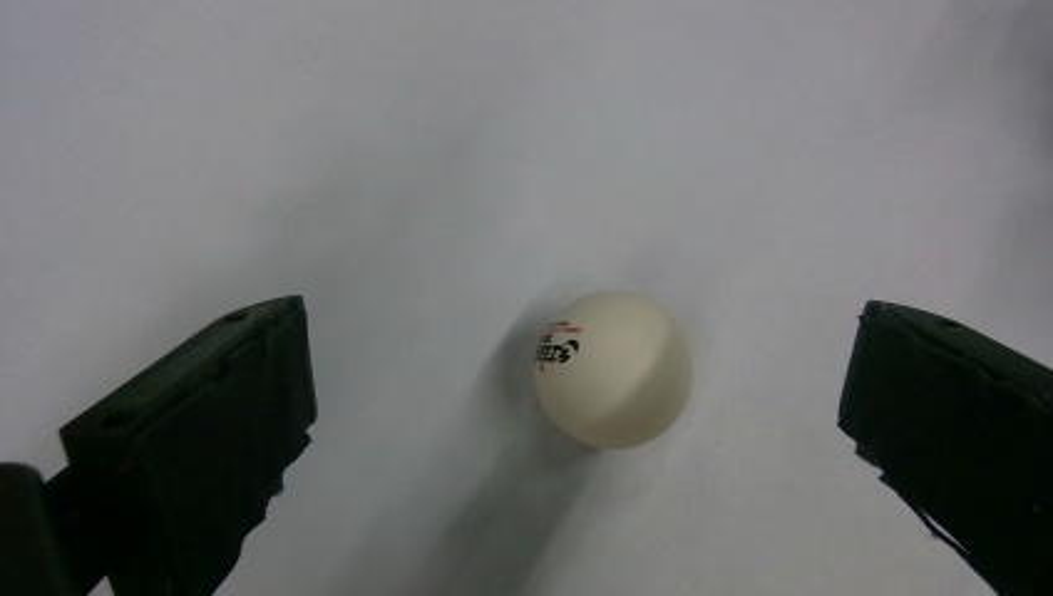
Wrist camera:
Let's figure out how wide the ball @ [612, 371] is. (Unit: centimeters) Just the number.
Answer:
3.8
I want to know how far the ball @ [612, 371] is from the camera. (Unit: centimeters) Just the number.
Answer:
12.2
